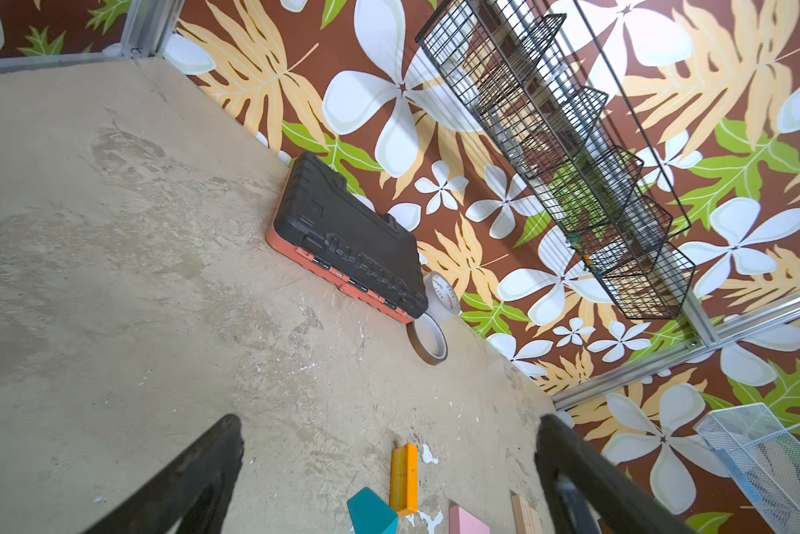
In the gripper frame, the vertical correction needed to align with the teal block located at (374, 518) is 22.7 cm down.
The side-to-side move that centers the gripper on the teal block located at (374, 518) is 1.1 cm to the left.
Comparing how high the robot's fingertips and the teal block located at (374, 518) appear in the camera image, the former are higher.
